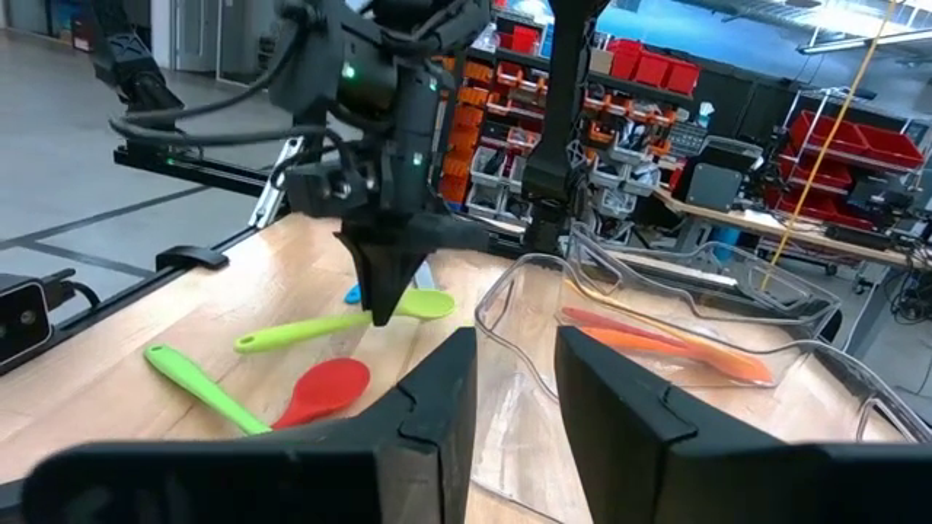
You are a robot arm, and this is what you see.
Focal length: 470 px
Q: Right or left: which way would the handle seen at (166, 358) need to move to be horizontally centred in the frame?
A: right
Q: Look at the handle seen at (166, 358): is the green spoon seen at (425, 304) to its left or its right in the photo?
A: right
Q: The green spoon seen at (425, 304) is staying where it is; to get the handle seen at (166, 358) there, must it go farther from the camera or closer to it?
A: farther
